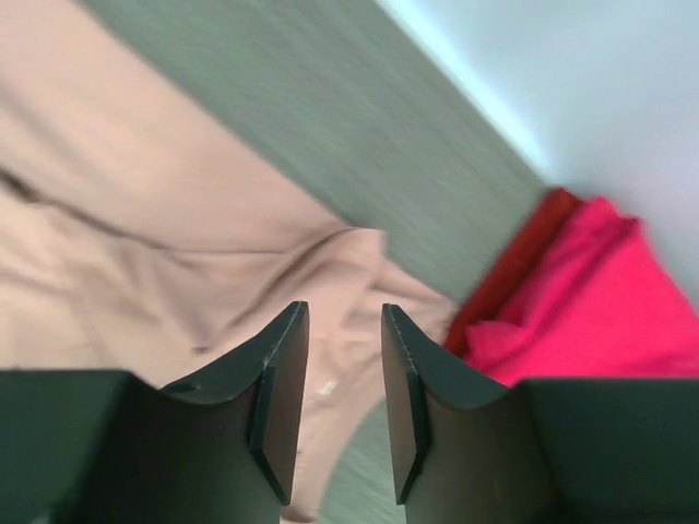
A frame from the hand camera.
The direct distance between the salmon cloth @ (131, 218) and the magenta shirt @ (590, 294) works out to 32.0 centimeters.
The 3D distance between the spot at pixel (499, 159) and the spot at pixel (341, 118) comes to 13.9 centimeters.
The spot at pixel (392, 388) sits 10.9 centimeters from the camera.
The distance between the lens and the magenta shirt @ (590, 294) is 30.6 centimeters.
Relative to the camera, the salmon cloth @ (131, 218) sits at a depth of 27.5 centimeters.
